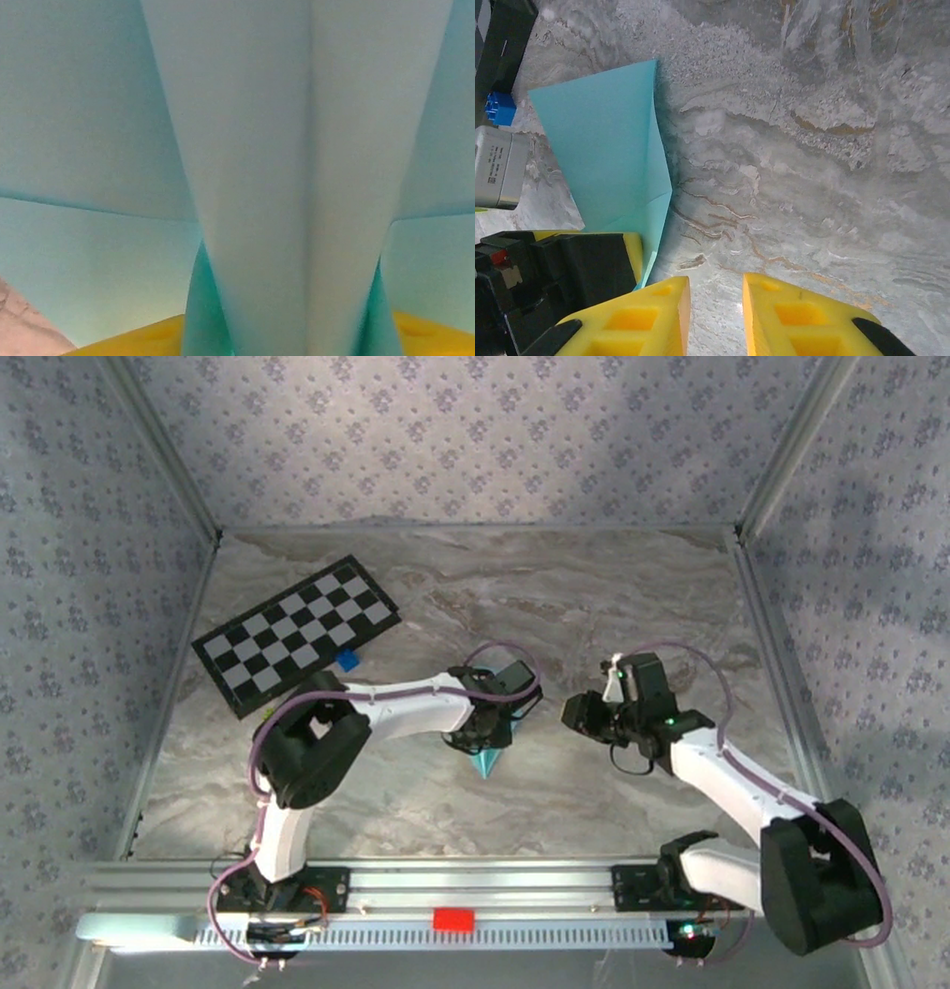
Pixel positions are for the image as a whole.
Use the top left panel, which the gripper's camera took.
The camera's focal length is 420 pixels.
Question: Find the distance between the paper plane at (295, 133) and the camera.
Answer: 3.0 inches

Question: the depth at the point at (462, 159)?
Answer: 3.2 inches

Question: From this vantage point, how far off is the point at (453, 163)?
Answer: 3.2 inches

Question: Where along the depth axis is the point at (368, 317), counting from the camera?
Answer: 3.5 inches

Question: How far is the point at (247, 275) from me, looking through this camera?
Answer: 3.2 inches

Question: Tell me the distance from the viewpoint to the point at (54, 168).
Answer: 3.5 inches

